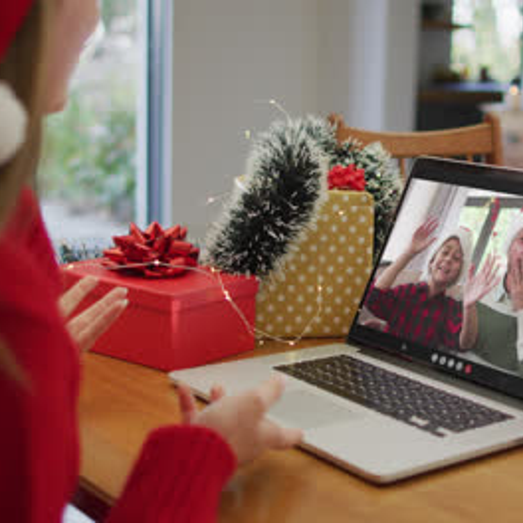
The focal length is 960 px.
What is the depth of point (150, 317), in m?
1.068
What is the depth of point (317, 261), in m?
1.175
